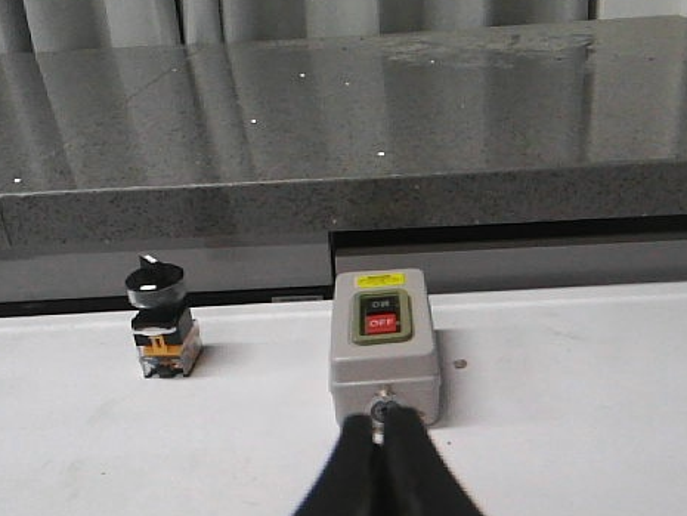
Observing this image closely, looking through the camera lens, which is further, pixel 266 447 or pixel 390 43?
pixel 390 43

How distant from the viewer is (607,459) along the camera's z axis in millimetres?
360

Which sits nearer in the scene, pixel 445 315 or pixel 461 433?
pixel 461 433

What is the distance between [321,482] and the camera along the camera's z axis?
8.8cm

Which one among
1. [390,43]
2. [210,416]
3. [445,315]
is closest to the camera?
[210,416]

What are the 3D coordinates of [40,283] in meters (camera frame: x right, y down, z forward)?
(-0.221, 0.019, 0.548)

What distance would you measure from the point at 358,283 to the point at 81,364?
0.191 m

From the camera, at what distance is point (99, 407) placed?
1.446 feet

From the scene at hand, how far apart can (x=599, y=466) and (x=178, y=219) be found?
12.27 inches

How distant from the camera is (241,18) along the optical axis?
3.434 feet

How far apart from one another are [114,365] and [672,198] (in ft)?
1.257

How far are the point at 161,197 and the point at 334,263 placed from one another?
130 mm

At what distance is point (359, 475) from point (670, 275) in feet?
1.605

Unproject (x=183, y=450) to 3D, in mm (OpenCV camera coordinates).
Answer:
(-86, 104, 398)

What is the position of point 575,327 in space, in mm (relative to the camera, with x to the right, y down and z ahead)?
(153, 46, 473)

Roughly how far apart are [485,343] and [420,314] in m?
0.079

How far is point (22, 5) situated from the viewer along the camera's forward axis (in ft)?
3.513

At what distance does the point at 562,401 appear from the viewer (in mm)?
404

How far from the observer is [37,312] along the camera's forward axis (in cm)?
55.7

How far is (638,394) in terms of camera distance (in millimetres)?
403

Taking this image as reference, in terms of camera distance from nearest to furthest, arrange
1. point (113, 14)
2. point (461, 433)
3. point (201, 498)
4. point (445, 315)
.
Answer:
point (201, 498)
point (461, 433)
point (445, 315)
point (113, 14)

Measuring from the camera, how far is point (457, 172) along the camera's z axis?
1.584ft

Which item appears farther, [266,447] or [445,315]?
[445,315]
